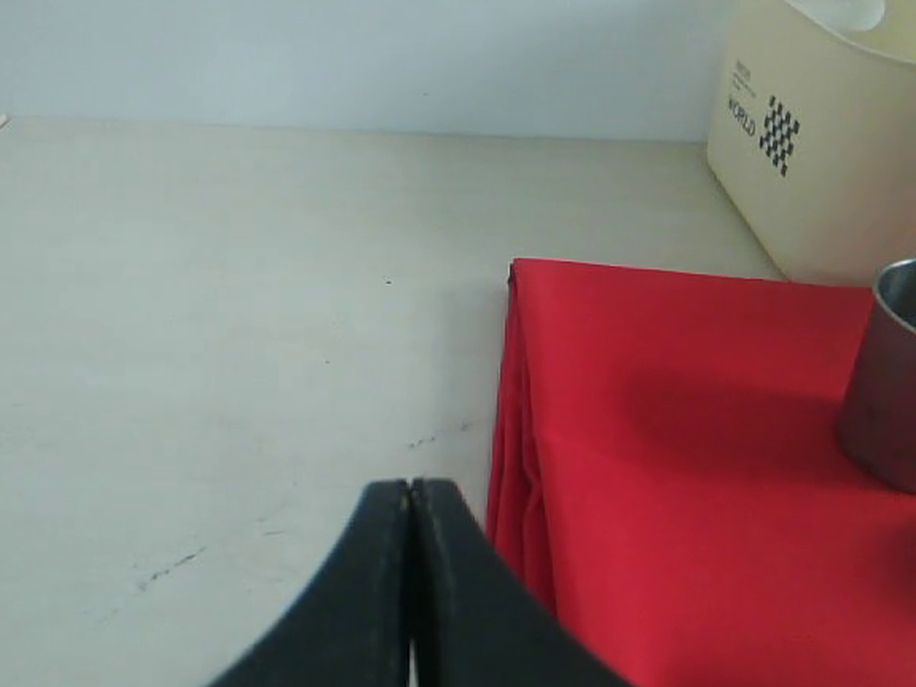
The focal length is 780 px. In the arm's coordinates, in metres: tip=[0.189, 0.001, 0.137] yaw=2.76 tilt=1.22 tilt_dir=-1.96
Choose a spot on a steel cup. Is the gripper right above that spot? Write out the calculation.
Steel cup: pixel (884, 372)
Where the gripper would land: below the picture
Offset right in the picture ~ 0.195 m
Offset up in the picture ~ 0.159 m
Picture right, in the arm's axes = (cos(yaw), sin(yaw)) = (cos(2.76), sin(2.76)) = (-0.928, 0.372)
Picture up, in the arm's axes = (-sin(yaw), cos(yaw)) = (-0.372, -0.928)
Move = offset right * picture right + offset up * picture up = 0.195 * (-0.928, 0.372) + 0.159 * (-0.372, -0.928) = (-0.240, -0.075) m
New position = tip + move = (0.189, 0.001) + (-0.240, -0.075) = (-0.051, -0.074) m
Length of the move = sqrt((-0.240)**2 + (-0.075)**2) = 0.251 m
Lined up (within 0.02 m)? 0.251 >= 0.02, so no
